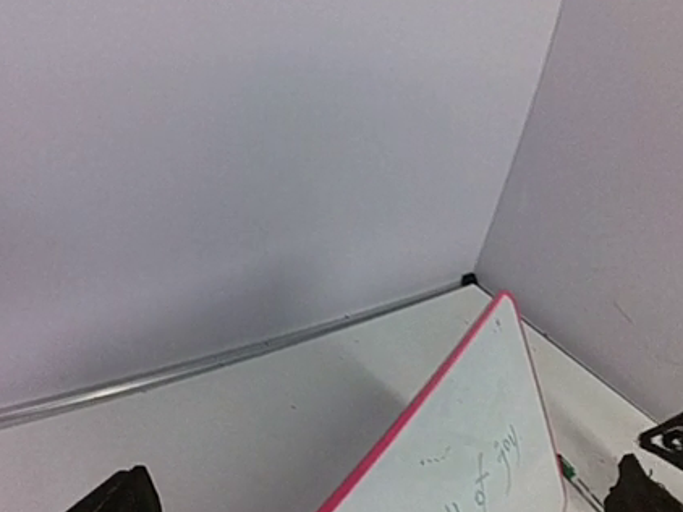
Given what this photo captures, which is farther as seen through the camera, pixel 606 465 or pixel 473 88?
pixel 473 88

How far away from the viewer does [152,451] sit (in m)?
0.59

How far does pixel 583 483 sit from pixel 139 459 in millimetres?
556

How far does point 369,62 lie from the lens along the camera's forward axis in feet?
2.13

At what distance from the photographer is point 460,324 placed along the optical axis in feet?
2.99

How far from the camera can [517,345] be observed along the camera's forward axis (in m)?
0.53

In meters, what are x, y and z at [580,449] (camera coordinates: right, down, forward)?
(0.332, 0.279, 0.697)

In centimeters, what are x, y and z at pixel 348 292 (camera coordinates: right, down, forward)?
(1.1, 5.8, 87.1)

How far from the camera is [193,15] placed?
0.50 meters

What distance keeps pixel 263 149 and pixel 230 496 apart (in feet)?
1.30

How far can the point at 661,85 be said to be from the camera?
2.265ft

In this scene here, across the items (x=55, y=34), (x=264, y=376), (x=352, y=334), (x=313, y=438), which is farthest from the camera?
(x=352, y=334)

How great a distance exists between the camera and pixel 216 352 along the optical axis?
76.7 cm

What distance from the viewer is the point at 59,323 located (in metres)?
0.59

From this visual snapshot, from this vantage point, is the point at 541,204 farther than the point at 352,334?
Yes

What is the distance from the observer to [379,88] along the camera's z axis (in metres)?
0.68

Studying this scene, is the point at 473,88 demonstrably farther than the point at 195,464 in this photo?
Yes

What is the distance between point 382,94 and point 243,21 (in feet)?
0.75

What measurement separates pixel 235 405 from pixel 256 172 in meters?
0.29

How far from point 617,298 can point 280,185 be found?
569 mm

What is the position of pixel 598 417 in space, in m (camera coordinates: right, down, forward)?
(0.389, 0.253, 0.759)

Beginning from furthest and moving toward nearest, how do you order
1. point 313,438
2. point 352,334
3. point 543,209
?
point 543,209 → point 352,334 → point 313,438

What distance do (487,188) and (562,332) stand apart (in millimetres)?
292
